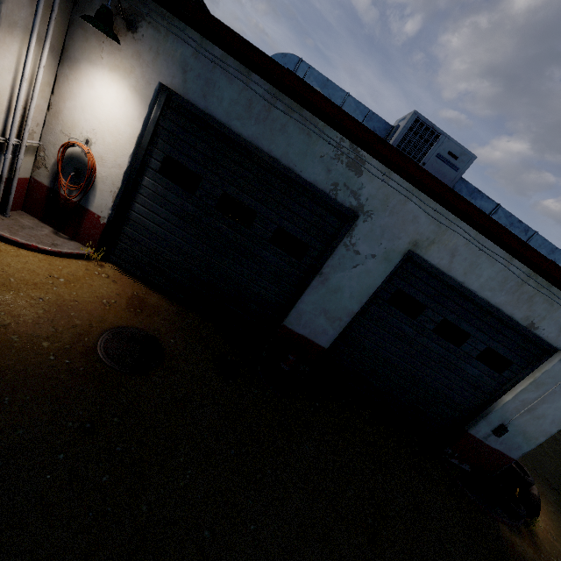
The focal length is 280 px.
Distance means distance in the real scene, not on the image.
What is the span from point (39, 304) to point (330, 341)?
4.59 meters

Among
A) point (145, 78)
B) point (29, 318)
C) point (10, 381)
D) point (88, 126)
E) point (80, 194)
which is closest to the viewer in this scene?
point (10, 381)

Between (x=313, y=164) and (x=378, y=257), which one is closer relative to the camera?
(x=313, y=164)

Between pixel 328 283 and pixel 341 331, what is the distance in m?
1.09

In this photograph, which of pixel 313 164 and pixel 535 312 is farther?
pixel 535 312

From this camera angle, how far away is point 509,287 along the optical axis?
4777 millimetres

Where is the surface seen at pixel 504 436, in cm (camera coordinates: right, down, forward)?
(471, 329, 590)

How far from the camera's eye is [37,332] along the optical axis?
3.48 metres

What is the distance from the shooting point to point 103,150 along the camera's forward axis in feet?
14.7

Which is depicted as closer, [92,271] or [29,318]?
[29,318]

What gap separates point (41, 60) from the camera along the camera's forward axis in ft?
12.3

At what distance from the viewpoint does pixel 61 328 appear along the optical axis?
372 centimetres

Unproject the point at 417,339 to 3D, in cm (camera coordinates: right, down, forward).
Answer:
(266, 115, 544)

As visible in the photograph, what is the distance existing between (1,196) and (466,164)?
25.1 ft

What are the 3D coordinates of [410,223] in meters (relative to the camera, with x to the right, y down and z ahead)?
(2.10, -0.93, 4.52)

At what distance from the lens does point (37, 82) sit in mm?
3857

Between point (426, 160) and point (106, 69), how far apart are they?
17.4ft

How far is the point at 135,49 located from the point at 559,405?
9.61m

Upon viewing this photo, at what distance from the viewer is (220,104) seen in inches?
163

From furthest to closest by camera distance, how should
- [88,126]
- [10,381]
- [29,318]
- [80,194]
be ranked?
[80,194] > [88,126] > [29,318] > [10,381]

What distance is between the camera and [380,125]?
5.14m

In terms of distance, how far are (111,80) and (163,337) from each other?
3938 millimetres

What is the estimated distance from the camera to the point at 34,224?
4805mm
